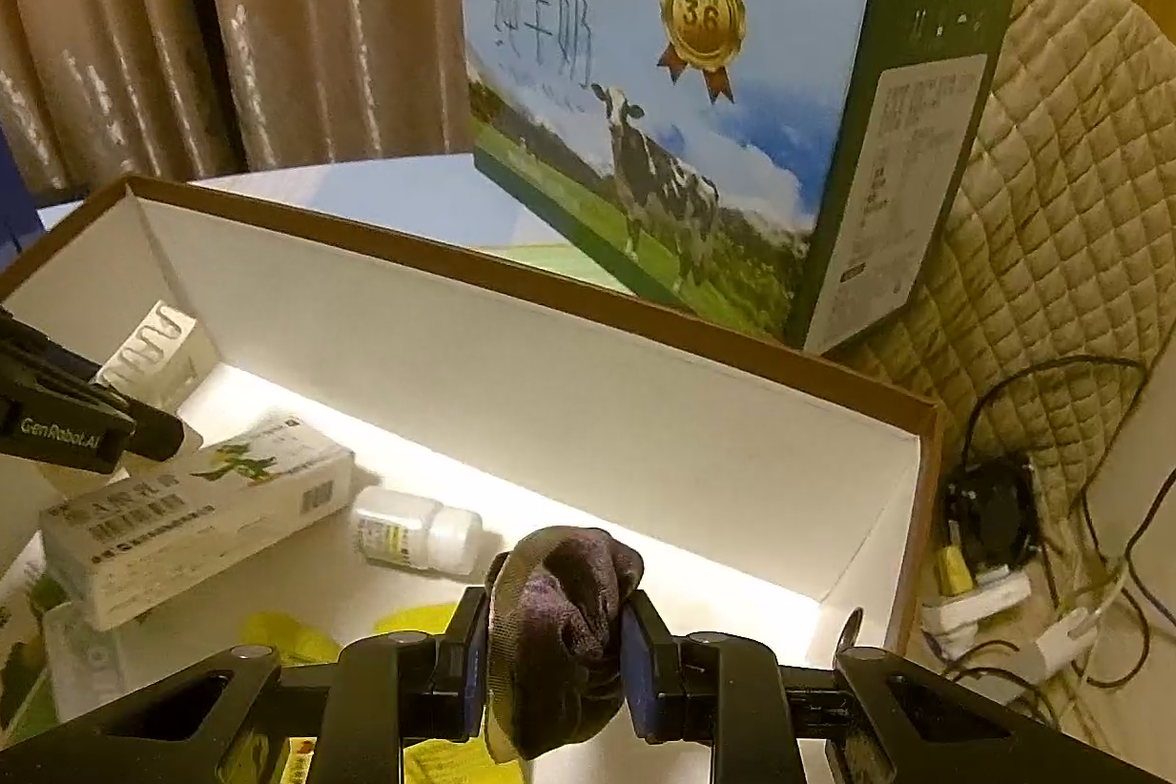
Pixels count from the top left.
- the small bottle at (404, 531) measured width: 2.8 cm
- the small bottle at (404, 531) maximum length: 5.3 cm
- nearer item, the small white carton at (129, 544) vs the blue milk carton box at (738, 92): The small white carton
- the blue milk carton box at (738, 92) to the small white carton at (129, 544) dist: 27.9 cm
